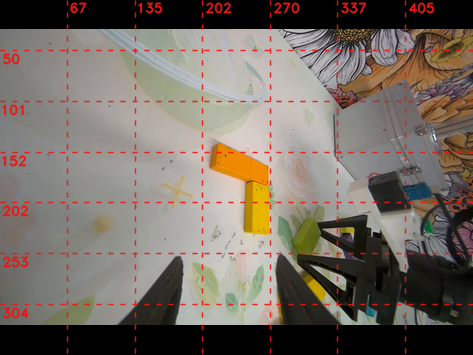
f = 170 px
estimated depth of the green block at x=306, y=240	10.1 inches
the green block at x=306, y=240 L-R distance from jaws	Right: 4.6 inches
